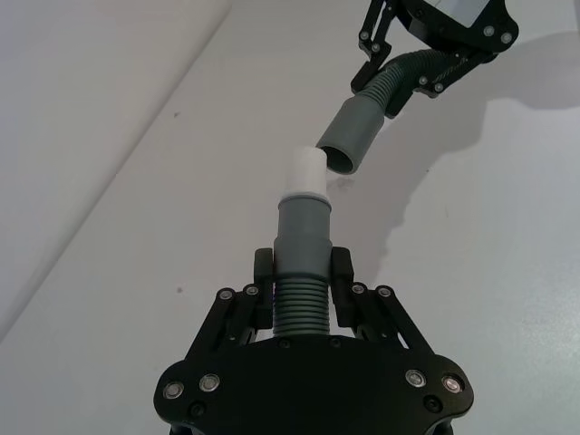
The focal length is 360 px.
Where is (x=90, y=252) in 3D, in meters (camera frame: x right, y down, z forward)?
(-0.221, 0.037, 0.393)

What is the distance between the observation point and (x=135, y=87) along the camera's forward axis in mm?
506

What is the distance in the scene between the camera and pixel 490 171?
0.964 ft

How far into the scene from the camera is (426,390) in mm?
102

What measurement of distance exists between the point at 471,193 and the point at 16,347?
438 millimetres

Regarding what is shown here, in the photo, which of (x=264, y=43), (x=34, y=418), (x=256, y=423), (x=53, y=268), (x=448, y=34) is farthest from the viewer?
(x=264, y=43)

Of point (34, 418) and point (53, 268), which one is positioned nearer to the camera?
point (34, 418)

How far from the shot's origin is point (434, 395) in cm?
10.1

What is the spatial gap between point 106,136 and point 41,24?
0.443ft

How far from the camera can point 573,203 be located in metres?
0.258

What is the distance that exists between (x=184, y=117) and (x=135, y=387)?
35.6 centimetres

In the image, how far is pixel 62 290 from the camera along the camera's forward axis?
36.9 centimetres

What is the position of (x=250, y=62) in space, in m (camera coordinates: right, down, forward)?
(-0.058, -0.233, 0.531)

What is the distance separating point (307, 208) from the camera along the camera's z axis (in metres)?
0.175

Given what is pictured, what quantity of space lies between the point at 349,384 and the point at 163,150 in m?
0.434

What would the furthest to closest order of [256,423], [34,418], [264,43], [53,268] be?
1. [264,43]
2. [53,268]
3. [34,418]
4. [256,423]

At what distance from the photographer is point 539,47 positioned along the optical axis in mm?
347

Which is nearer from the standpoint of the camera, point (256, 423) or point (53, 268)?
point (256, 423)

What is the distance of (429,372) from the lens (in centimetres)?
10.7

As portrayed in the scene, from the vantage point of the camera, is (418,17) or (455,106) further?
(455,106)

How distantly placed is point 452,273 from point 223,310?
190 millimetres

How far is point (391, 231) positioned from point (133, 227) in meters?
0.279

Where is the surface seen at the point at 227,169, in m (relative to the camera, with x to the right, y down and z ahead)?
(-0.072, -0.058, 0.413)
